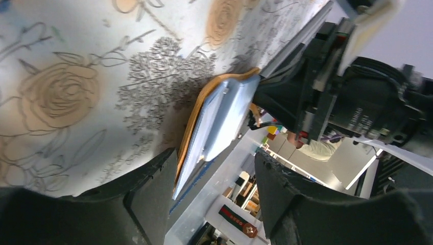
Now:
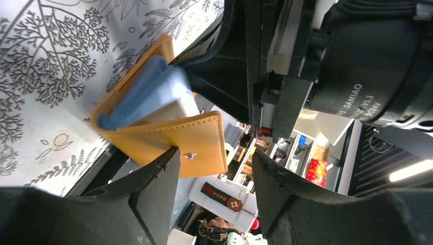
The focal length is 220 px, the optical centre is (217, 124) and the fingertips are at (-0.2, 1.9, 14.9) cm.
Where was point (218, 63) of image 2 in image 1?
[285, 90]
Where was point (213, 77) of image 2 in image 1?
[278, 98]
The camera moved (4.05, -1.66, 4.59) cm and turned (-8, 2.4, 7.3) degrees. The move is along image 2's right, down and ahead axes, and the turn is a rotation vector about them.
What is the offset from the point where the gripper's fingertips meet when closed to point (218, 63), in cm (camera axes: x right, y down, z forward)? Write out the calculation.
Match in image 1: (285, 90)
Lens distortion: small
Corrected for the turn = (285, 90) rotated by (8, -2.4, -7.3) degrees = (270, 50)
Shift in x = 270 − 218 = 52 px
Pixels from centre = 270 − 217 = 53 px
Depth = (focal length × move right − pixels from centre × move ahead) ÷ shift = (220 × 4.05 − 53 × 4.59) ÷ 52 = (891 − 243.27) ÷ 52 = 647.73 ÷ 52 = 12.5 cm
Right of the camera = (x − centre x) × depth ÷ focal length = (218 − 217) × 12.5 ÷ 220 = 0.1 cm
Down from the camera = (y − centre y) × depth ÷ focal length = (63 − 124) × 12.5 ÷ 220 = -3.5 cm
From the fingertips = (right, down, depth) − fingertips = (0.1, -3.5, 12.5) − (-0.2, 1.9, 14.9) = (0.3, -5.4, -2.4) cm
Between the fingers? no
